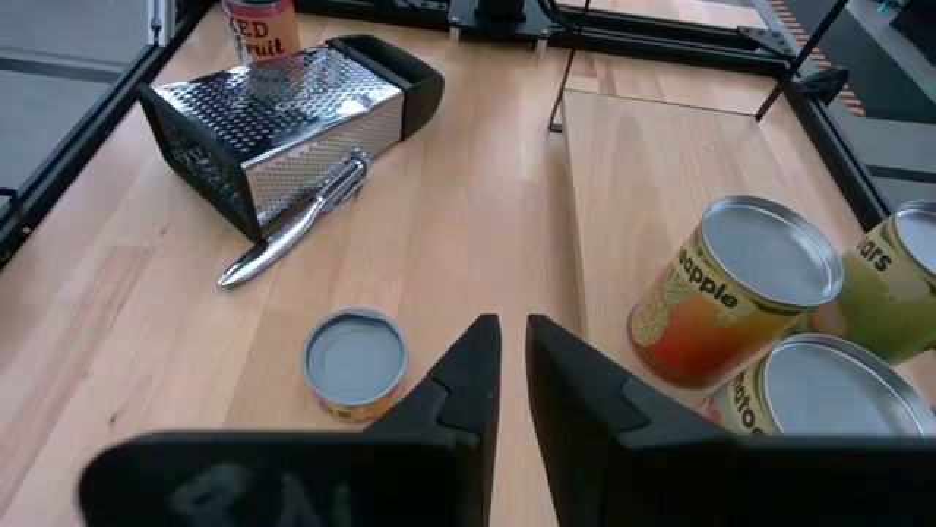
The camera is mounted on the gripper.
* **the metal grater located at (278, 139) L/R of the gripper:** Left.
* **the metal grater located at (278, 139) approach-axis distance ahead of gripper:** 258 millimeters.
